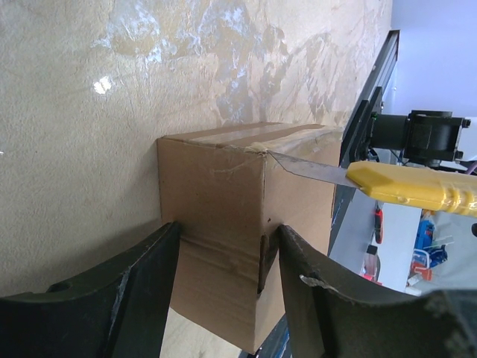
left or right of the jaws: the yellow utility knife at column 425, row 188 Right.
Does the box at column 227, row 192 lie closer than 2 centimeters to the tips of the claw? No.
